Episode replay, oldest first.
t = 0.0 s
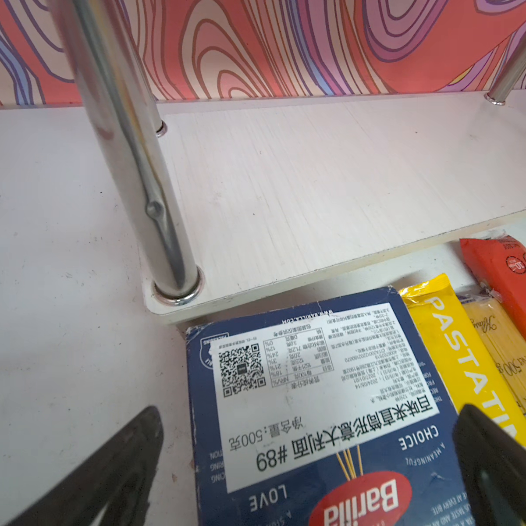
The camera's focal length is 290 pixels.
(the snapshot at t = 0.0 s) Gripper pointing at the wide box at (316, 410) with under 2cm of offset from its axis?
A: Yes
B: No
B
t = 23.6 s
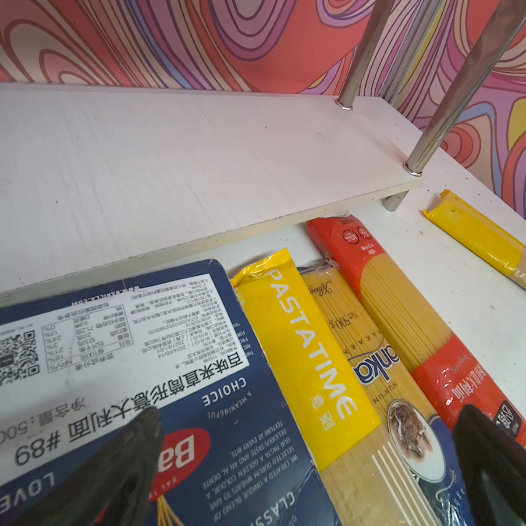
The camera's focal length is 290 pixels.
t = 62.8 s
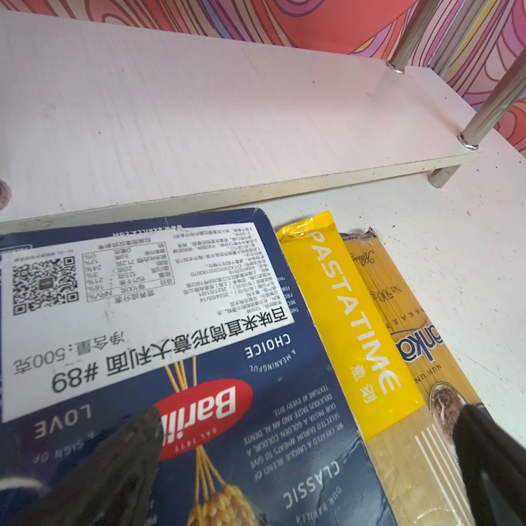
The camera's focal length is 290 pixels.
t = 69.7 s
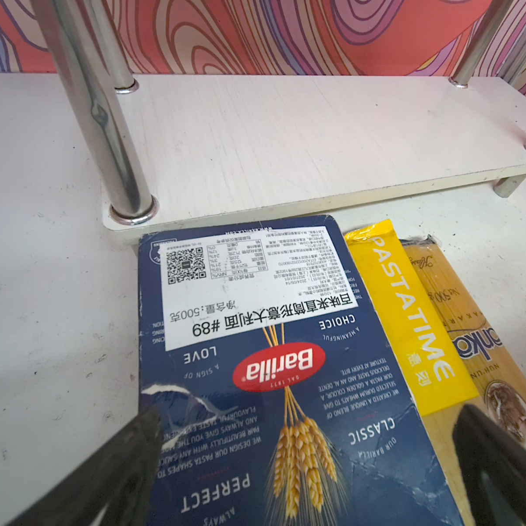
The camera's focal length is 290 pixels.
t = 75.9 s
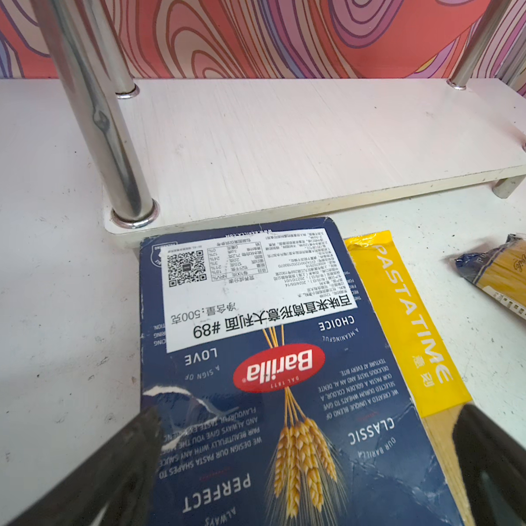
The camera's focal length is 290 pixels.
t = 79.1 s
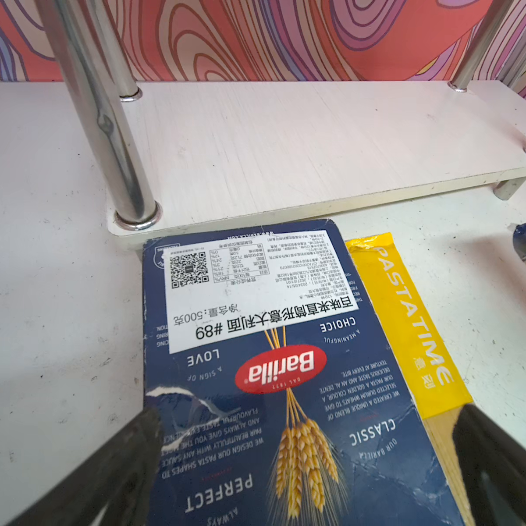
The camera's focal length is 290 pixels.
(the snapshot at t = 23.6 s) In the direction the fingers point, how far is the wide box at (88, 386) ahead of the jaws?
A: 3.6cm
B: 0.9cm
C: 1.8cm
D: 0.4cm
A
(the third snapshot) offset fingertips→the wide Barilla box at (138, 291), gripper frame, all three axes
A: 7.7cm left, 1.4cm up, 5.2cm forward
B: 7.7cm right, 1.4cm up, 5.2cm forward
A
